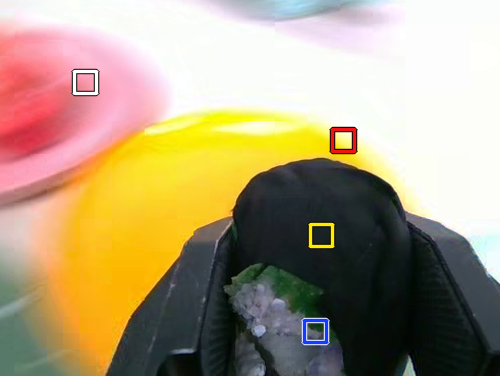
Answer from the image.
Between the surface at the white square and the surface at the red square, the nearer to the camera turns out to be the surface at the red square.
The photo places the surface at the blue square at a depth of 7 centimetres.
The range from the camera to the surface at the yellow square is 8 centimetres.
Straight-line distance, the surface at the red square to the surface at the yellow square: 21 centimetres.
